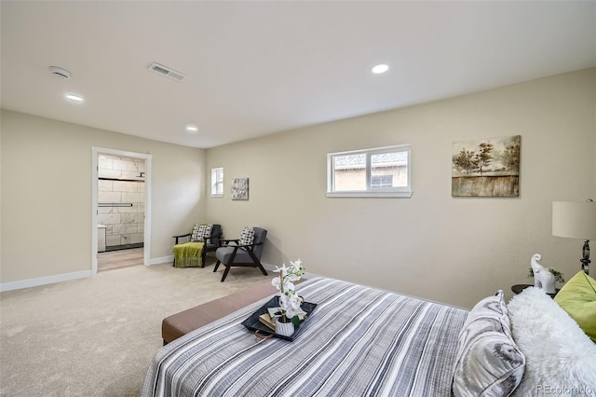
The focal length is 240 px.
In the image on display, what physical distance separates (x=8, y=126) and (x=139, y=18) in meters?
3.60

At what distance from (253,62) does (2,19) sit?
68.4 inches

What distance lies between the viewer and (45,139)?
3.77m

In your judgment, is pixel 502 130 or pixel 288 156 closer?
pixel 502 130

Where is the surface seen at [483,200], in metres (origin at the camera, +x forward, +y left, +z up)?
(2.68, -2.08, -0.03)

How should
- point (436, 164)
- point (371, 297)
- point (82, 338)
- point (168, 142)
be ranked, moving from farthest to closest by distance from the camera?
1. point (168, 142)
2. point (436, 164)
3. point (82, 338)
4. point (371, 297)

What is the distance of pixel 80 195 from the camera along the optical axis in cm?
411

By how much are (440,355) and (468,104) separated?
2756 mm

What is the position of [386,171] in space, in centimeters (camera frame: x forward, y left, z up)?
(341, -127, 39)

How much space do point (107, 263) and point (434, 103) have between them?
21.8 ft

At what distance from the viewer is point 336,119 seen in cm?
375

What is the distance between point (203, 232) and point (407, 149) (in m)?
4.41

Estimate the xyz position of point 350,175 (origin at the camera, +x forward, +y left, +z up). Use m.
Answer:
(3.76, -0.83, 0.36)

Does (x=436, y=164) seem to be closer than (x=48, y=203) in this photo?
Yes

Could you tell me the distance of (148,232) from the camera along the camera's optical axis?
5.02 m

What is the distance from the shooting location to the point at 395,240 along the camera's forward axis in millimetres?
3246

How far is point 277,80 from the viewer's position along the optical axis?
2.50 m

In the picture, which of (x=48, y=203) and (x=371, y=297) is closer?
(x=371, y=297)

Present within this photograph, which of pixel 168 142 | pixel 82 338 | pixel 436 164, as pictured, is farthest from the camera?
pixel 168 142

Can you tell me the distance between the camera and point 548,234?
7.79 feet

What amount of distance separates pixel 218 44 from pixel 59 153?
12.6 feet

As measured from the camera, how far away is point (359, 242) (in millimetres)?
3559

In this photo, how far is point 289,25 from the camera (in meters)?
1.72
